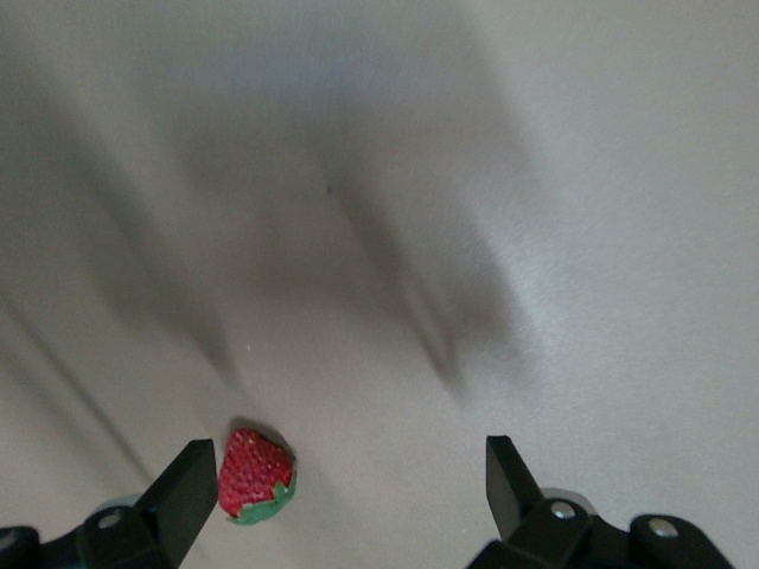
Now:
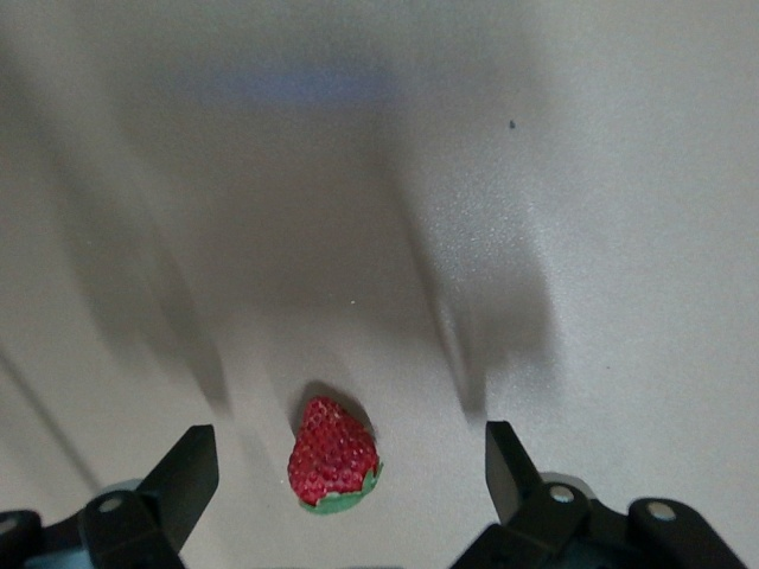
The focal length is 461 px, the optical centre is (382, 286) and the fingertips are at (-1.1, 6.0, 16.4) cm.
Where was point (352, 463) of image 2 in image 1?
[262, 477]
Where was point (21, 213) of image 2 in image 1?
out of view
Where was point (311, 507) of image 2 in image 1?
[234, 519]
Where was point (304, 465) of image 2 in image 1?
[224, 484]
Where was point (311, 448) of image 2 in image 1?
[229, 470]
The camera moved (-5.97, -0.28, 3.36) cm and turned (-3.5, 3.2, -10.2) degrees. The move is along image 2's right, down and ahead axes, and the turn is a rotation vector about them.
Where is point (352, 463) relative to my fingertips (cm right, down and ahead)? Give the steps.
Same point in image 1: (262, 477)
Lens distortion: small
Corrected for the turn = (262, 477) rotated by (3.5, -3.2, 10.2) degrees = (208, 422)
Disparity in x = 208 - 352 = -144 px
Pixels from centre = 208 - 382 = -174 px
Depth = (focal length * move right - pixels from centre * move ahead) / disparity = (461 * (-5.97) - (-174) * 3.36) / (-144) = (-2752.17 - (-584.64)) / (-144) = -2167.53 / (-144) = 15.1 cm
Right of the camera = (x - centre x) * depth / focal length = (352 - 382) * 15.1 / 461 = -1.0 cm
Down from the camera = (y - centre y) * depth / focal length = (463 - 286) * 15.1 / 461 = 5.8 cm
Offset = (right, down, depth) - fingertips = (-1.0, 5.8, 15.1) - (-1.1, 6.0, 16.4) = (0.1, -0.2, -1.3) cm
Would closing now pinch that exact spot? yes
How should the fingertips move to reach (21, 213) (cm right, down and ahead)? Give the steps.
Same point in image 1: out of view, so can't triangulate
Depth ~ 15.4 cm
Right of the camera ~ -12.2 cm
Down from the camera ~ -2.5 cm
Offset = (right, down, depth) - fingertips = (-12.2, -2.5, 15.4) - (-1.1, 6.0, 16.4) = (-11.1, -8.5, -1.0) cm
Would closing now pinch that exact spot? no
